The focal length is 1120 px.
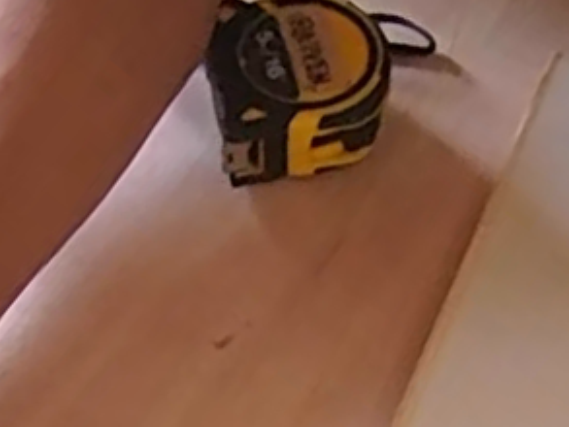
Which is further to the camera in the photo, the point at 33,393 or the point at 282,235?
the point at 282,235

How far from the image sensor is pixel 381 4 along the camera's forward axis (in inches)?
19.00

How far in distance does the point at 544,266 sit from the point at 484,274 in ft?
0.08

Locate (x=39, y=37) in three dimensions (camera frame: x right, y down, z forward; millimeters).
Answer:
(-76, -54, 345)

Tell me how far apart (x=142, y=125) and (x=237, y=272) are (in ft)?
0.20

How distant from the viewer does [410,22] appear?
47.2cm

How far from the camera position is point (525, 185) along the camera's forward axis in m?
0.42

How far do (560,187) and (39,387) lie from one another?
203 millimetres

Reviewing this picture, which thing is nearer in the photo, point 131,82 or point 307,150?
point 131,82

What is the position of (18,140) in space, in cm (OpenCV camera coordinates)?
(-8.1, -2.2, 34.0)

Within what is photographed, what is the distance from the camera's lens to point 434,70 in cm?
46.1

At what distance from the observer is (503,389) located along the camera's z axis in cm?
36.6

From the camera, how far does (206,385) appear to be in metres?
0.37

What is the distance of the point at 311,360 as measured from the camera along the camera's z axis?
0.37 meters

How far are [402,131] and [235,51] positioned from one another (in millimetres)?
73

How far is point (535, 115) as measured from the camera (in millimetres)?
441

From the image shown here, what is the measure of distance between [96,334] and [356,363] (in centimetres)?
8.8

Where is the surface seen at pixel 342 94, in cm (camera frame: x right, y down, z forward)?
(2.1, -4.2, 40.0)

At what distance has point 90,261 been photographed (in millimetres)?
392

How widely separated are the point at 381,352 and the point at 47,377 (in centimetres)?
11.1

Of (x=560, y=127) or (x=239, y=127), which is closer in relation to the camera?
(x=239, y=127)
